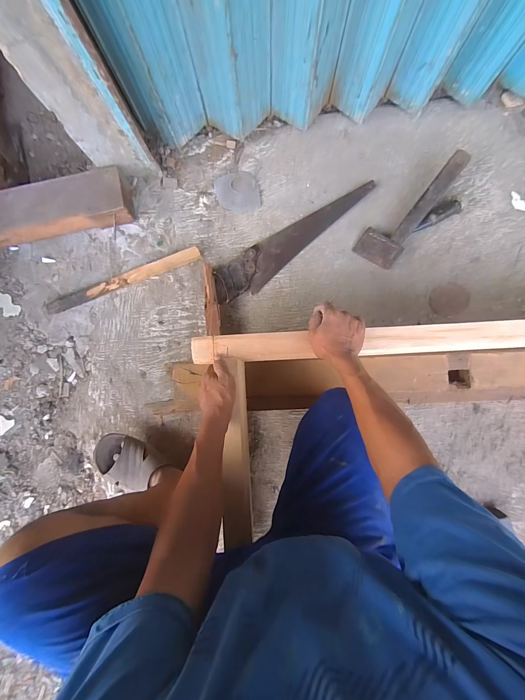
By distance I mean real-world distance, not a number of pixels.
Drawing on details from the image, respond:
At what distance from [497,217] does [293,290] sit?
1.886 ft

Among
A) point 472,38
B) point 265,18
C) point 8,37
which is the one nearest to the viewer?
point 8,37

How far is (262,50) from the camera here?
62.5 centimetres

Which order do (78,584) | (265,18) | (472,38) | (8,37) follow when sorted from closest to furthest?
(78,584) → (8,37) → (265,18) → (472,38)

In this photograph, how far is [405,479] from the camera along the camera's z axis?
0.341 meters

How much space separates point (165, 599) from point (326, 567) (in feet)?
0.573

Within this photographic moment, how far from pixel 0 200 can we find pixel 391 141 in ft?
3.419

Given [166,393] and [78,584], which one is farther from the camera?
[166,393]

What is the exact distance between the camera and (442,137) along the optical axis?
78.5 centimetres

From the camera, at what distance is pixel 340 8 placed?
573 mm

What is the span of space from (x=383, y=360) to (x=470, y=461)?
0.353m

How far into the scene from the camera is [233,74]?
61.9 cm

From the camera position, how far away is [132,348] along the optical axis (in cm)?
80.2

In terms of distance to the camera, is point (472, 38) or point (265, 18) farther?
point (472, 38)

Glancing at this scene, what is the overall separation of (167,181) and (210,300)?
14.82 inches

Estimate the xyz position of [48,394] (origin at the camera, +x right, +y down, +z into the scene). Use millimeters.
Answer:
(-608, 125, 825)

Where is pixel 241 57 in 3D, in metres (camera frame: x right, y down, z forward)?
(-0.044, -0.607, 0.600)

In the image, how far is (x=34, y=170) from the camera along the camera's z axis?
88.7cm

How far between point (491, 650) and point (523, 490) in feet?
2.538

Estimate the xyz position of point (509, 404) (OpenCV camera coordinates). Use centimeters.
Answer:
(62.5, 13.7, 73.3)

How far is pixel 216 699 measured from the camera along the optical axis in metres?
0.204

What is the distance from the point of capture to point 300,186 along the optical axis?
78.4 cm

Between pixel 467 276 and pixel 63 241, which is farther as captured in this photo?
pixel 63 241
